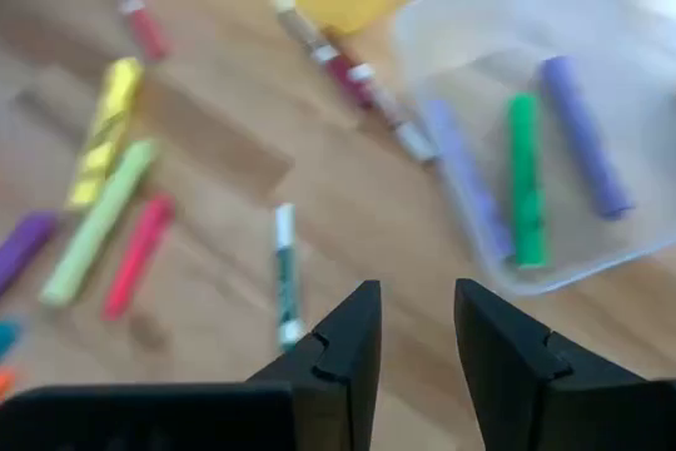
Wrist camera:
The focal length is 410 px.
(1) If I put my fingers on the left side of the purple marker located at 610,199, from the camera's view, are they between the purple marker located at 610,199 and the pale green marker located at 63,287?
Solution: yes
(2) If the image is cropped to the columns between its right edge and the pale green marker located at 63,287's center, is the purple marker located at 610,199's center inside the crop?
Solution: yes
